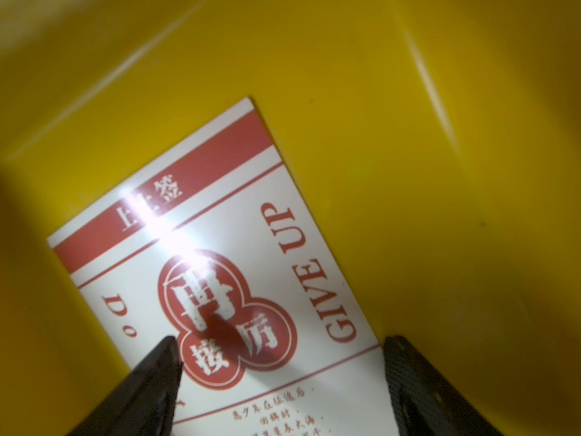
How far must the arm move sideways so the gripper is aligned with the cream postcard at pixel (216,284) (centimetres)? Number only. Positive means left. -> +2.7
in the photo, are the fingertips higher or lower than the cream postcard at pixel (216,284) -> lower
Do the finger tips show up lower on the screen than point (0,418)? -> no
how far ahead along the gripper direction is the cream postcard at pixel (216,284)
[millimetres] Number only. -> 13
